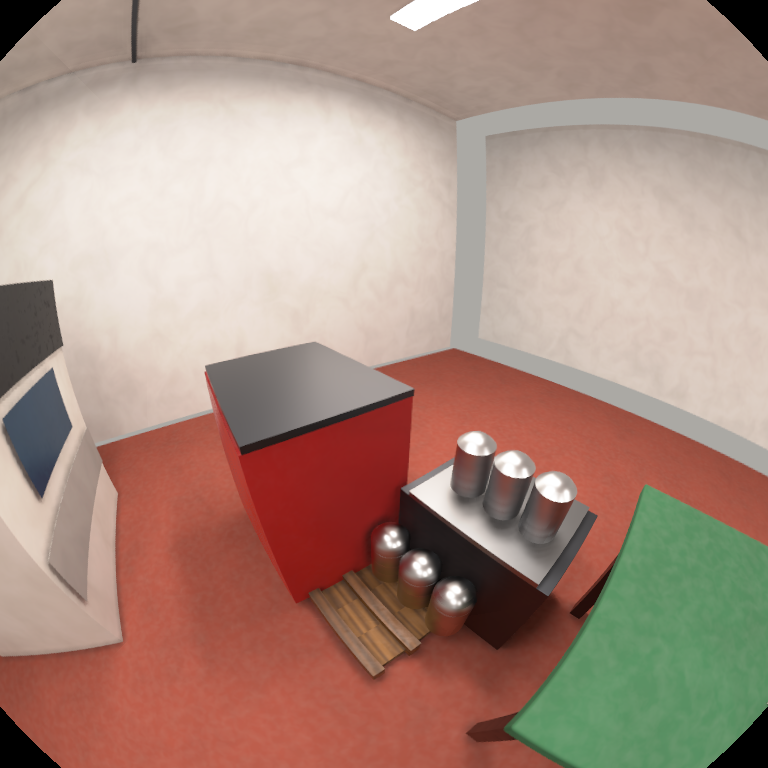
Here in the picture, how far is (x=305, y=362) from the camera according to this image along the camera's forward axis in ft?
4.677

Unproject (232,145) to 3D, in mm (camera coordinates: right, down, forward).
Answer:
(-1580, -2487, 2175)

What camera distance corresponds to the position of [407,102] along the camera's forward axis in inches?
121.46

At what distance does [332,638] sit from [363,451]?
95.2cm

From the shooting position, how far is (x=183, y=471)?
2061 mm

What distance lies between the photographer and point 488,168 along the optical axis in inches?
180.53

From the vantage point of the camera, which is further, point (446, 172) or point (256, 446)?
point (446, 172)

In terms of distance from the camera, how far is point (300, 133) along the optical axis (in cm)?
253.7

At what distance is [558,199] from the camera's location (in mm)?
3811

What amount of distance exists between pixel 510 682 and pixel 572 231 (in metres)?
5.502

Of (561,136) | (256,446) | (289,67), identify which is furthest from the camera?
(561,136)

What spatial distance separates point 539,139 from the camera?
3572 mm

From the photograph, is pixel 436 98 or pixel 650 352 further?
pixel 650 352

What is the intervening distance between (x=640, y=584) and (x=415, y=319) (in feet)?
14.504

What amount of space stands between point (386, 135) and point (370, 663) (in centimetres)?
509.6

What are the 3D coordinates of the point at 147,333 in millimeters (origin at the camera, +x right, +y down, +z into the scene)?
(-2382, -509, 2365)

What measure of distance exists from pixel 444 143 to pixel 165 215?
4.189 m

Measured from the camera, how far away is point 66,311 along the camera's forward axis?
1691 millimetres

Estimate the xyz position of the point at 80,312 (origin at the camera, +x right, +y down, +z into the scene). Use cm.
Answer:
(-293.8, -69.2, 180.6)

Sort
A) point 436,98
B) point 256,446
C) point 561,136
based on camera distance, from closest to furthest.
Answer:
point 256,446 → point 436,98 → point 561,136

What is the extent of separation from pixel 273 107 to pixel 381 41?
4.672 feet

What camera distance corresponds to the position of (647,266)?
9.925 feet

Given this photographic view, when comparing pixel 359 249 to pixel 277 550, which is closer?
pixel 277 550
